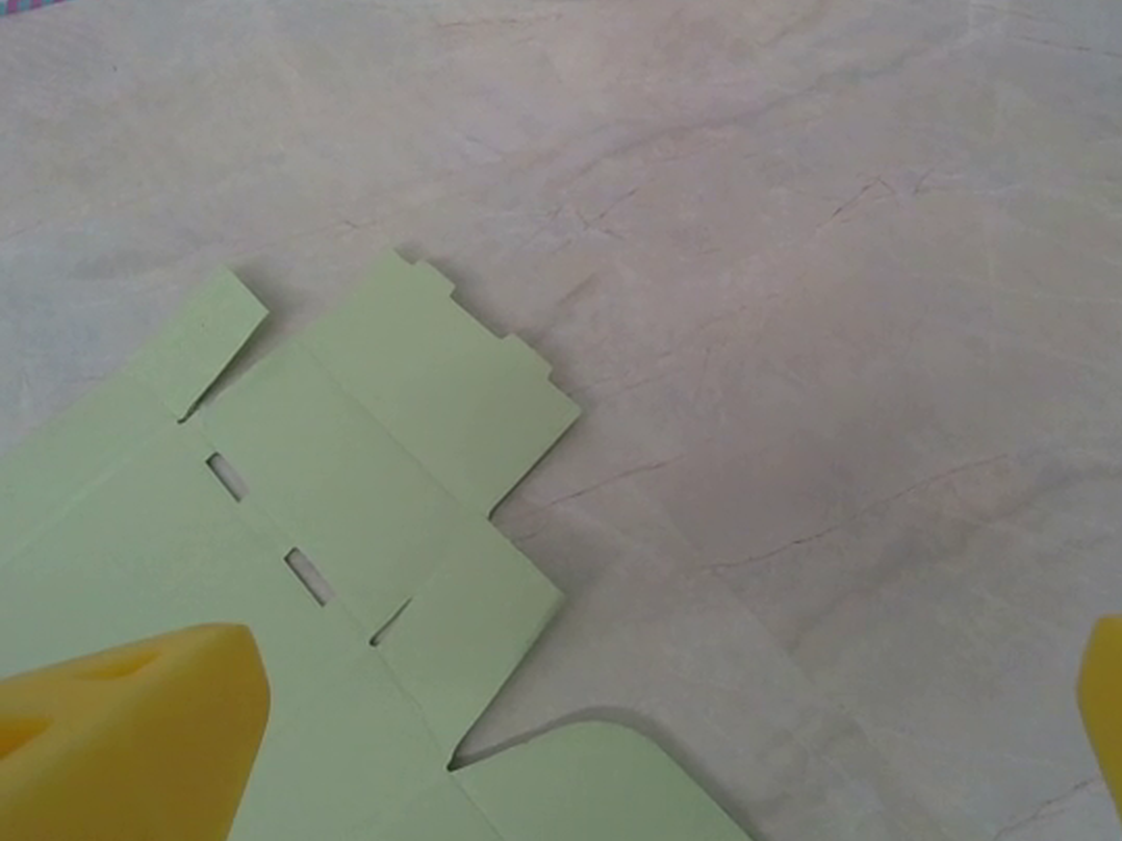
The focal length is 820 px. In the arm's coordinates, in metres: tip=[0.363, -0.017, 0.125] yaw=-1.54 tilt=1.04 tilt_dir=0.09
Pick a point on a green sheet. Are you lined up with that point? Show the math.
Green sheet: at (367, 446)
Going straight down, the gripper lands at: (720, 776)
Gap right in the picture ≈ -0.101 m
Gap up in the picture ≈ 0.091 m
Picture right, in the arm's axes = (cos(yaw), sin(yaw)) = (cos(-1.54), sin(-1.54)) = (0.031, -1.000)
Picture up, in the arm's axes = (-sin(yaw), cos(yaw)) = (1.000, 0.031)
Move = gap right · picture right + gap up · picture up = -0.101 · (0.031, -1.000) + 0.091 · (1.000, 0.031) = (0.088, 0.104) m
New position = tip + move = (0.363, -0.017) + (0.088, 0.104) = (0.451, 0.087) m
Distance to move = √(0.088² + 0.104²) = 0.136 m
Lined up (within 0.02 m)? 0.136 ≥ 0.02, so no
